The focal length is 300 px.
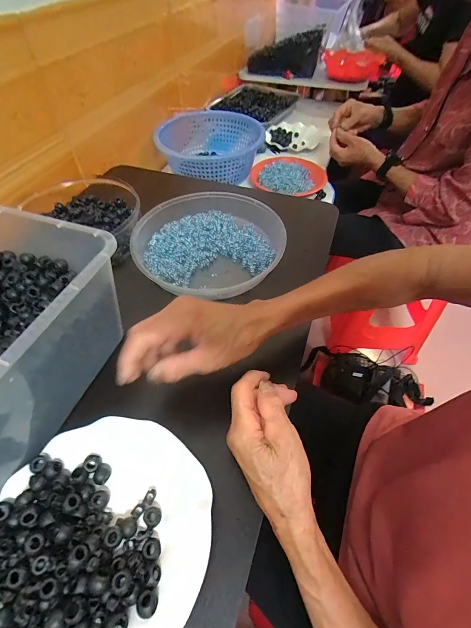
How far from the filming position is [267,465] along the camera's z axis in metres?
0.24

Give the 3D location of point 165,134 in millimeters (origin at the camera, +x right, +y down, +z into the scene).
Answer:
(-196, -504, 843)

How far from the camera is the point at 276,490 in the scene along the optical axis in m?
0.24

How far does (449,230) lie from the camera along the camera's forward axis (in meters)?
0.73

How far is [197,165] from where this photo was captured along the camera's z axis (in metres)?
0.72

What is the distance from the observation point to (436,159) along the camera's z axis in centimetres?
66.8

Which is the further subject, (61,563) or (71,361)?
(71,361)

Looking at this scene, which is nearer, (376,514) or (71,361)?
(71,361)

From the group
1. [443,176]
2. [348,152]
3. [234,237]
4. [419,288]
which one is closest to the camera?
[419,288]

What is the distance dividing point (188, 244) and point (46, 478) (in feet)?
1.16

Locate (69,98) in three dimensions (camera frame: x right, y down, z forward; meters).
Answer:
(-0.297, -0.387, 0.539)

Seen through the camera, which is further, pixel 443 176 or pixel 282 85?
pixel 282 85

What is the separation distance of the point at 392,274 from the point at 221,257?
9.94 inches

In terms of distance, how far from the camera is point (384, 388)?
87.7 centimetres

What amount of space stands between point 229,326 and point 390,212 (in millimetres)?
699

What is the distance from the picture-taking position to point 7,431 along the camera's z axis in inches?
11.64

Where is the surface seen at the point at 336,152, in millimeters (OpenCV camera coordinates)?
(264, -421, 782)

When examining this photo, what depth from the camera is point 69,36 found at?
0.72 m

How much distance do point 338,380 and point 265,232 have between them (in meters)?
0.60

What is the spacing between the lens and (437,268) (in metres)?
0.31

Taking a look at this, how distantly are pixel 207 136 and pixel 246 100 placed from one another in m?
0.46

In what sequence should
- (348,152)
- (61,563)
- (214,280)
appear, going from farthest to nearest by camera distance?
(348,152) > (214,280) > (61,563)

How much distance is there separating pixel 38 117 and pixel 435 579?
755 millimetres
